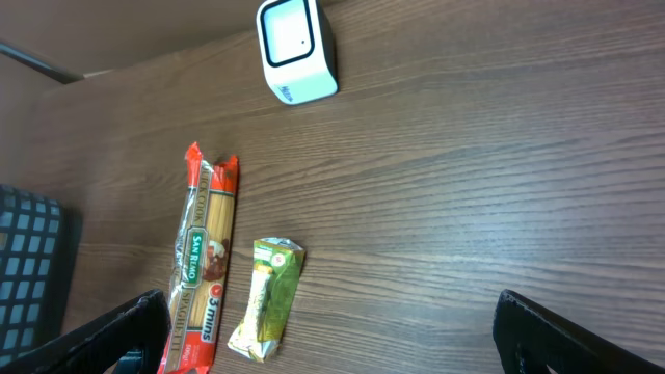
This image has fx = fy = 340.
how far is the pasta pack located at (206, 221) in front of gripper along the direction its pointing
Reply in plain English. The axial distance from the jaws to the pasta pack located at (206, 221) is 31.9 cm.
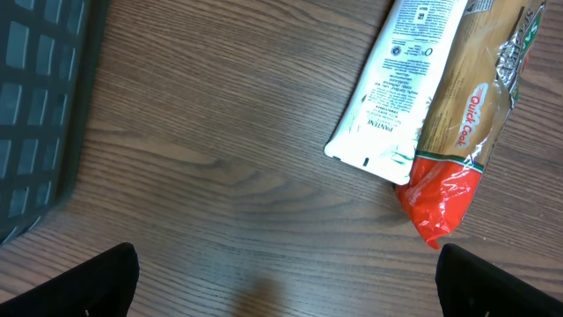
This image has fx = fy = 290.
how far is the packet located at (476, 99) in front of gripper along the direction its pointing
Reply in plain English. The axial distance from the jaws to the packet located at (476, 99) is 13.6 cm.
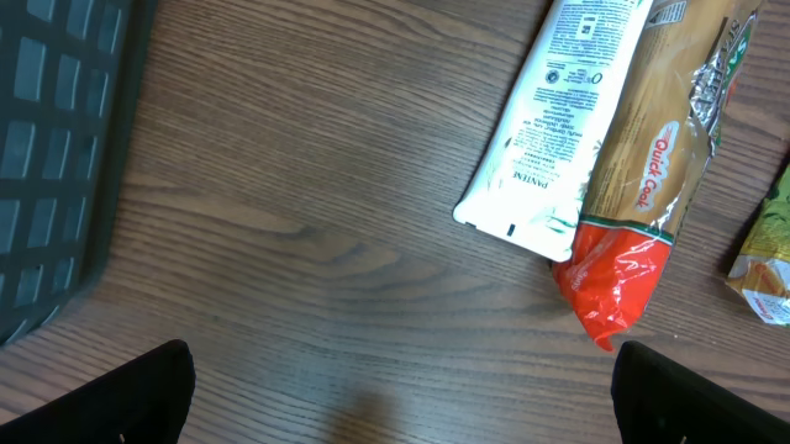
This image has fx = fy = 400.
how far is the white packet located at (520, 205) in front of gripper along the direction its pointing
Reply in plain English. The axial distance from the jaws to the white packet located at (520, 205) is 15.6 cm.
